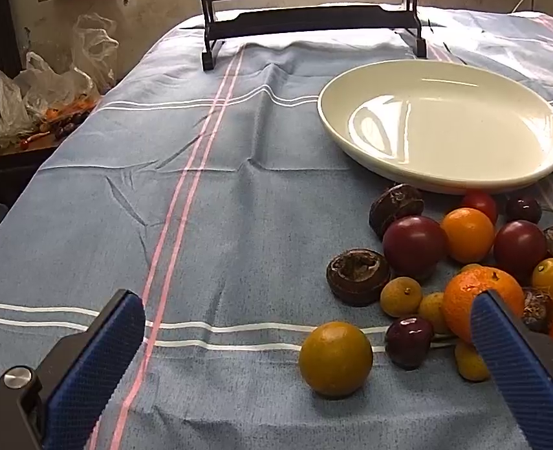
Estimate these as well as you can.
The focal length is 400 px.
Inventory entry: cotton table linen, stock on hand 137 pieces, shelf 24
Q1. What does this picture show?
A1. It shows a gripper's view of a cloth-covered table with assorted fruit-like items and a pale dish on it.

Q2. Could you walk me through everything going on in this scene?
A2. A table is covered with a blue-grey cloth crossed by pink and white stripes, and a group of orange, yellow, dark red and brown fruit-like items sits on the right side. Behind them is a large pale oval dish, with a black stand at the far end of the table and some clear plastic bags off to the left. Two blue-padded gripper fingers reach in from the lower corners.

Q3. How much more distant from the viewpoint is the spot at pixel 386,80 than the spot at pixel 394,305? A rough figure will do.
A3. 214 millimetres

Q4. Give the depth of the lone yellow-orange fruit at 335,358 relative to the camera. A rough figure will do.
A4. 181 millimetres

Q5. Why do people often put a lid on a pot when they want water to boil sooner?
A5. The lid traps heat and steam, so the water warms up faster.

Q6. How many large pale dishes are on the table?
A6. Just one

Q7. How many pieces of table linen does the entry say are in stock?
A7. 137 pieces

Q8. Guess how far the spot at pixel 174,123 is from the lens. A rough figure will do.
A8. 435 millimetres

